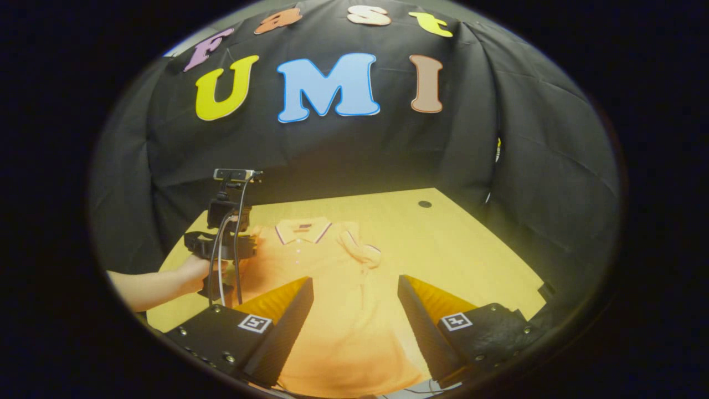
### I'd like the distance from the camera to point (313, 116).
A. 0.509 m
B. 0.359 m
A.

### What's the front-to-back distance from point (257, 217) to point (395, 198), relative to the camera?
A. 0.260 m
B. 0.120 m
B.

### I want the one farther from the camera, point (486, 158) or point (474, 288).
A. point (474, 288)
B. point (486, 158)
B.

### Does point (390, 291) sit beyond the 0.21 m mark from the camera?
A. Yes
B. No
A.

